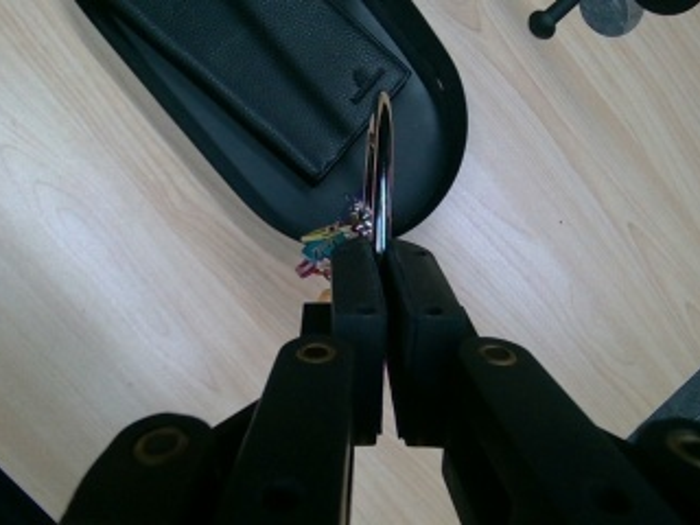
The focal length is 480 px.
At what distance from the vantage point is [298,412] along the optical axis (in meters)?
0.06

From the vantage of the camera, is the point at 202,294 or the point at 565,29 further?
the point at 565,29

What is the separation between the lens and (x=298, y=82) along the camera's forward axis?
0.28 m

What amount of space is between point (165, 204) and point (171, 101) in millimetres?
65

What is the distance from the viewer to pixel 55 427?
0.30 metres

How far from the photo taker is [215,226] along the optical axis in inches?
12.04

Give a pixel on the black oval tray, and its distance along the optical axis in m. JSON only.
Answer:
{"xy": [434, 132], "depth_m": 0.317}

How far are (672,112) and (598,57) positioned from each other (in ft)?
0.23

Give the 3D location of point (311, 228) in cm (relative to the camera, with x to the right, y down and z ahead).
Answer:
(-2.5, -2.2, 31.4)

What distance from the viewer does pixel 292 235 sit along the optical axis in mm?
307

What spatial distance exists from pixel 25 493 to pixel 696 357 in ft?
1.57

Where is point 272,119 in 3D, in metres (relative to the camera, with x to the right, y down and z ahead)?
(-0.047, -0.086, 0.285)

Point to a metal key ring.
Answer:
(381, 165)

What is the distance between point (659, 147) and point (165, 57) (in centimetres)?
34.3

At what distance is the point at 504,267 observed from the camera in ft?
1.10

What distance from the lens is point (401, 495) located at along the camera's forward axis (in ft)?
1.09

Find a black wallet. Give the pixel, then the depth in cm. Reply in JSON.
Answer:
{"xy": [257, 64], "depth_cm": 28.2}

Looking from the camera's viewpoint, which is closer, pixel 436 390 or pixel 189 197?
pixel 436 390

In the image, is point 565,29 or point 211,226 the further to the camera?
point 565,29

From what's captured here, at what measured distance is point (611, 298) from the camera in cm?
34.7
